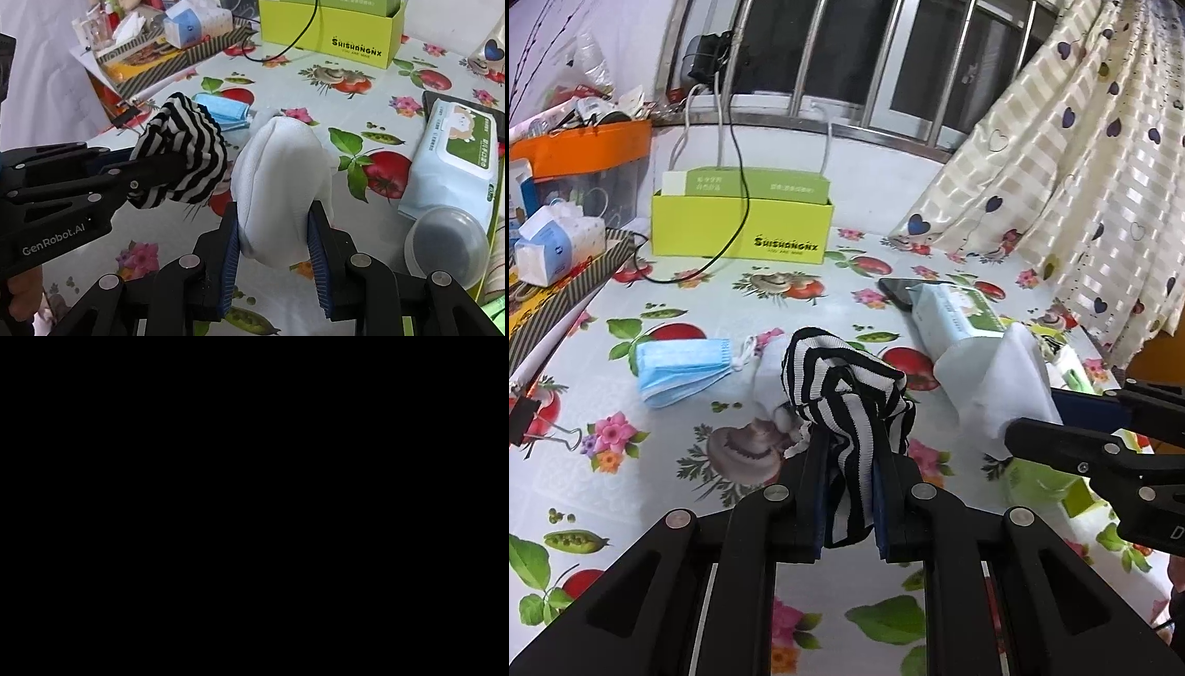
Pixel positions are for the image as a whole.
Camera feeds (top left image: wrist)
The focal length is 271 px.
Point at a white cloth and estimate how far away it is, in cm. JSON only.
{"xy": [281, 166], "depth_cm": 11.0}
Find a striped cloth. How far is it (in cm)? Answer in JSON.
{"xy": [185, 149], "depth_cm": 15.8}
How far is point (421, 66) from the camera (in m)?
0.443
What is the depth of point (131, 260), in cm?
22.2
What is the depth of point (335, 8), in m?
0.416
